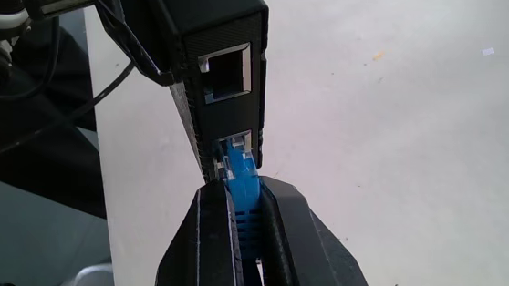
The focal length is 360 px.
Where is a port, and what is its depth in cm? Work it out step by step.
Location: (226, 68)
Edges: (201, 79), (250, 67)
Size in pixels = √((250 − 201)² + (79 − 67)²) = 50 px
True size ≈ 1.1 cm
Depth = focal length × true size / size in pixels = 360 × 1.1 / 50 = 7.9 cm
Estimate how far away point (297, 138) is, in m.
0.251
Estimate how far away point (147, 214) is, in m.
0.271
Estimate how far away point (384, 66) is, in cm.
24.6
